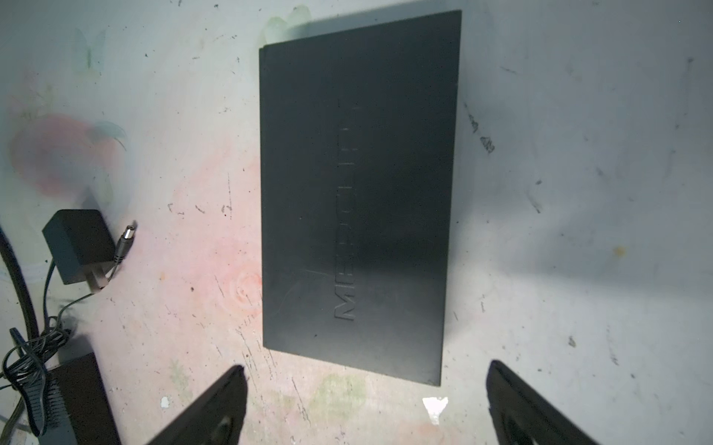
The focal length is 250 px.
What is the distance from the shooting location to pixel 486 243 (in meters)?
0.133

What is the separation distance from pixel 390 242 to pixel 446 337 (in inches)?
2.51

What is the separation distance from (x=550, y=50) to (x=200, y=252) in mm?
245

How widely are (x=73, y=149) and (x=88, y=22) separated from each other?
0.101 metres

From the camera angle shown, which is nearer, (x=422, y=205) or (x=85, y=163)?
(x=422, y=205)

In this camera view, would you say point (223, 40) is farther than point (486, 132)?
Yes

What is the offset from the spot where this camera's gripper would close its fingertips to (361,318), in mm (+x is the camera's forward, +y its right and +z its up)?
(37, 1, 9)

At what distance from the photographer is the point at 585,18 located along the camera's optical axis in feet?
0.372

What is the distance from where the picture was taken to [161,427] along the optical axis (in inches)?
8.80

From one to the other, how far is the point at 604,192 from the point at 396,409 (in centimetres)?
15.6

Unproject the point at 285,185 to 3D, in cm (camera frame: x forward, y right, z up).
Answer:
(13.9, -4.3, 2.4)

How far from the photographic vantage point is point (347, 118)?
0.126 m

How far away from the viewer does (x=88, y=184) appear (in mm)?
226

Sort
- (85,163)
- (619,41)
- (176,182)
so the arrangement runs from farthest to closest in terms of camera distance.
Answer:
(85,163), (176,182), (619,41)

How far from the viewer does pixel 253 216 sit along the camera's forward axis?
0.576 feet

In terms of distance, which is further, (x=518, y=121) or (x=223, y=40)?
(x=223, y=40)

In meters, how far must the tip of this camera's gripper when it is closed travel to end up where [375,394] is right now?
0.079

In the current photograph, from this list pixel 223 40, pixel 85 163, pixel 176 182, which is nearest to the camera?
pixel 223 40

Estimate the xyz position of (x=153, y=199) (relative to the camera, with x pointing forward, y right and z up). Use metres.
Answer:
(0.204, -0.171, 0.025)

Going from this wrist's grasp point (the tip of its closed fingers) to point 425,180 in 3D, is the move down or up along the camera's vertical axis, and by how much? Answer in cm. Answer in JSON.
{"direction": "up", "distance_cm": 7.3}

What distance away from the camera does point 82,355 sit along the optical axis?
0.823ft

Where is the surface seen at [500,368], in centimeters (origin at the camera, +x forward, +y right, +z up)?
(8.8, 4.8, -4.4)

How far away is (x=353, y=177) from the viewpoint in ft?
0.418

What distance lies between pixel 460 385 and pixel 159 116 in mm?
275

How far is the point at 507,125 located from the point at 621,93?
1.78 inches

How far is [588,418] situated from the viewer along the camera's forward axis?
0.410 feet

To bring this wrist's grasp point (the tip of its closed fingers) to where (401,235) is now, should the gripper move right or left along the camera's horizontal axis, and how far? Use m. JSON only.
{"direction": "right", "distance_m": 0.020}
